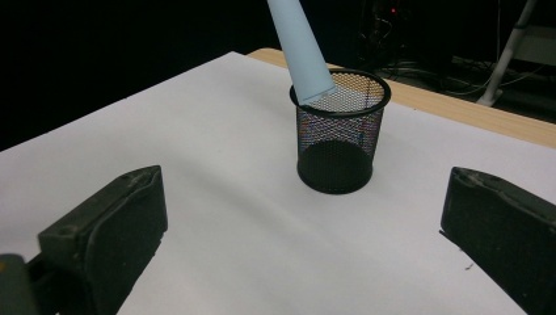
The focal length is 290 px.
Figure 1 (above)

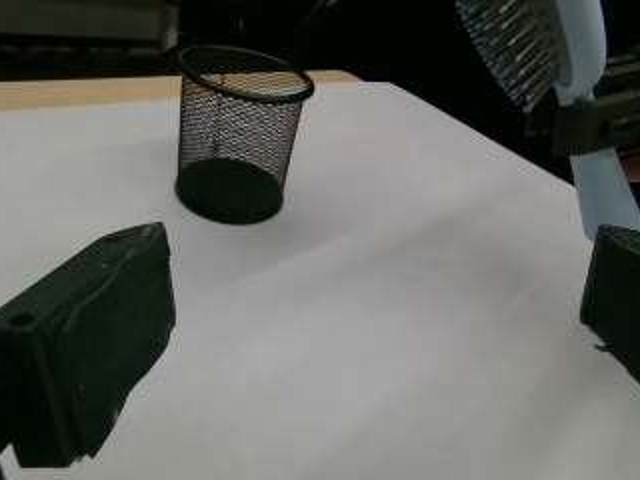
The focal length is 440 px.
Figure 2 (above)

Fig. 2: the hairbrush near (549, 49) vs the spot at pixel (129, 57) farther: spot at pixel (129, 57)
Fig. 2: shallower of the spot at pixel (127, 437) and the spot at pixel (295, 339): spot at pixel (127, 437)
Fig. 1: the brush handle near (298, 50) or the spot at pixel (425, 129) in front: brush handle near (298, 50)
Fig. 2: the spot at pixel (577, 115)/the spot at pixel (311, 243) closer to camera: spot at pixel (577, 115)
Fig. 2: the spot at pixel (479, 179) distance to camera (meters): 0.493
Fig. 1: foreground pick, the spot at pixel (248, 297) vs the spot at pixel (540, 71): spot at pixel (248, 297)
